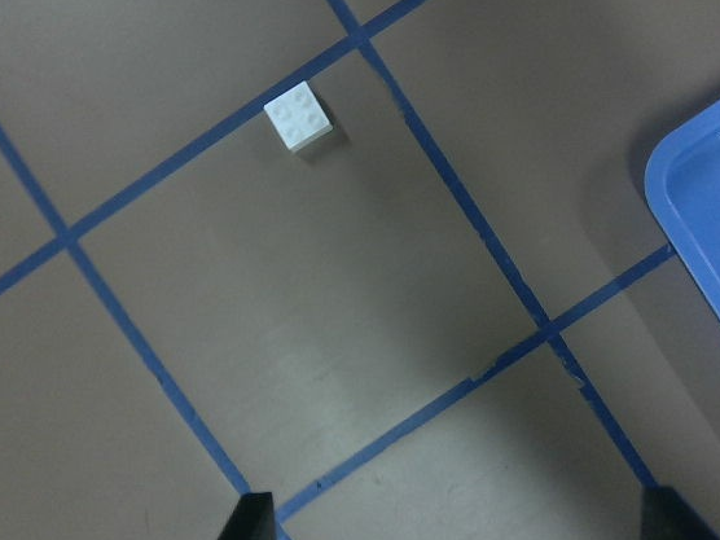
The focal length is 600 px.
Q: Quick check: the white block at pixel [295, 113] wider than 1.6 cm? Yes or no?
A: Yes.
